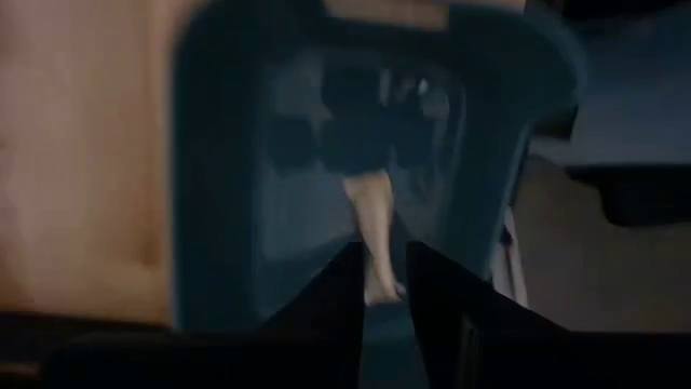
How distant is point [122, 184] from point [119, 208]?
Options: 3.1 cm | 6.0 cm | 1.6 cm
1.6 cm
How distant is point [139, 265] from point [380, 54]?
Options: 20.0 cm | 10.0 cm
20.0 cm
How distant is point [131, 297] from point [416, 172]?
Options: 20.6 cm | 34.0 cm | 92.5 cm | 56.1 cm
20.6 cm
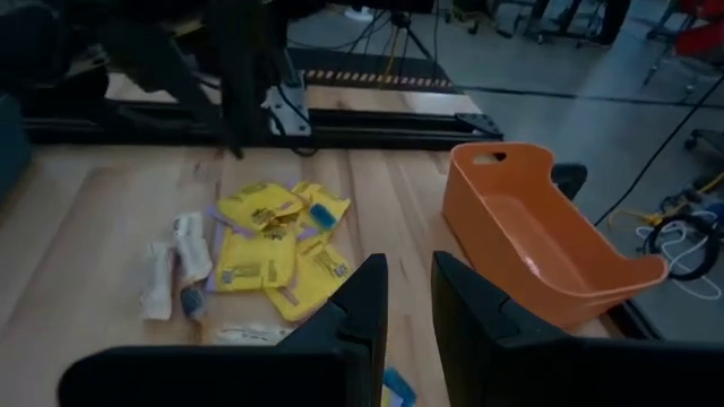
How distant is point [226, 241] from point [583, 237]?
Options: 37.0 cm | 72.1 cm | 9.7 cm | 18.9 cm
37.0 cm
How distant is point [491, 88] from point [704, 232]?
Options: 332.2 cm | 120.0 cm | 168.5 cm | 236.6 cm
168.5 cm
How distant is point [677, 257] from point [284, 152]?
Options: 434.4 cm | 952.5 cm | 90.4 cm | 198.1 cm
198.1 cm
